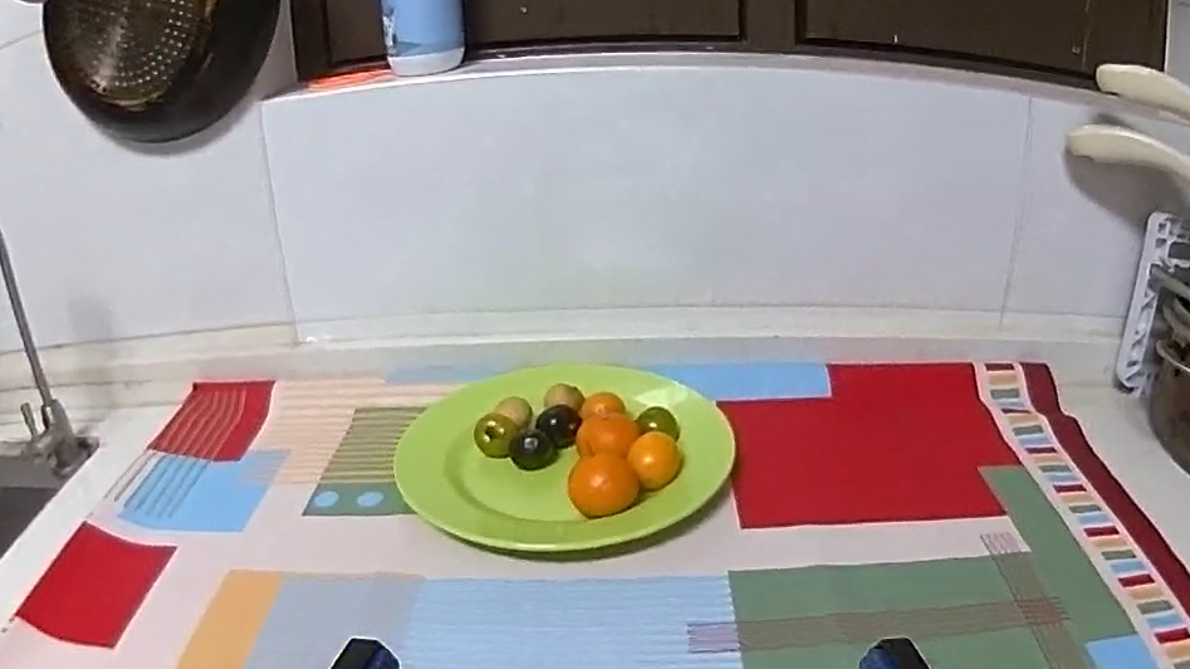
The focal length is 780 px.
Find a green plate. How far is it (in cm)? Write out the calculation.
Position in the image: (480, 501)
Endpoints: (394, 464), (735, 452)
Apparent size = sqrt((735 - 394)^2 + (464 - 452)^2) = 341 px
Actual size ≈ 21.8 cm
Depth = focal length * actual size / apparent size = 780 * 21.8 / 341 = 49.9 cm
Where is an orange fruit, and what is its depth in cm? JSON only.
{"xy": [600, 483], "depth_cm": 43.6}
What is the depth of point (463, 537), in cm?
42.2
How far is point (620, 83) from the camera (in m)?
0.502
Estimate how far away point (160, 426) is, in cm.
57.5
